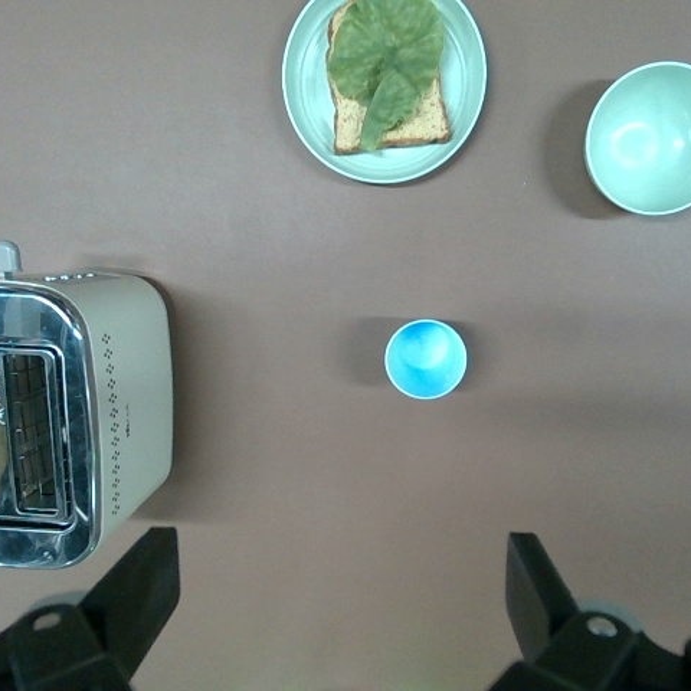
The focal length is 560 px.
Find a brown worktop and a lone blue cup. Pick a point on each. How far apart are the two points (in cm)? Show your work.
Brown worktop: pixel (274, 231), depth: about 59.4 cm
Lone blue cup: pixel (423, 360), depth: about 59.7 cm
Offset in the image plane: about 21.1 cm
Depth offset = 59.7 - 59.4 = 0.3 cm
Total distance = sqrt(offset in the image plane^2 + depth offset^2) = sqrt(21.1^2 + 0.3^2) = 21.1 cm
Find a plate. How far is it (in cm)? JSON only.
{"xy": [465, 89], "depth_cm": 54.9}
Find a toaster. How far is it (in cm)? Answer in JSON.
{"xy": [43, 419], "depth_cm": 49.1}
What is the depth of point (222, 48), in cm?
56.2
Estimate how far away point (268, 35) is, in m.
0.558
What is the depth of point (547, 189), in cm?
57.3
